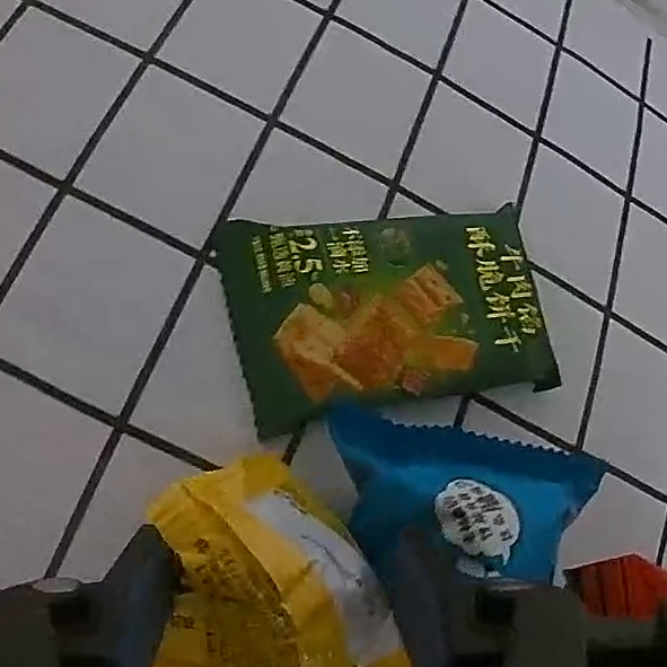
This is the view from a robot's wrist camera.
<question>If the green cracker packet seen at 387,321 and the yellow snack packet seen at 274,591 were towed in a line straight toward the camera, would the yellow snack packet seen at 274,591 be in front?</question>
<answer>yes</answer>
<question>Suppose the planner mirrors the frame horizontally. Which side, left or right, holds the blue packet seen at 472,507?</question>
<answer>left</answer>
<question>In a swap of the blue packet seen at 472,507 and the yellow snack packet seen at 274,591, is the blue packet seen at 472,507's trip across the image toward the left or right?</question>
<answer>left</answer>
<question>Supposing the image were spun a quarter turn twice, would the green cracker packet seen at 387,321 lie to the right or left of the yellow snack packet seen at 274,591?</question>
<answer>left</answer>
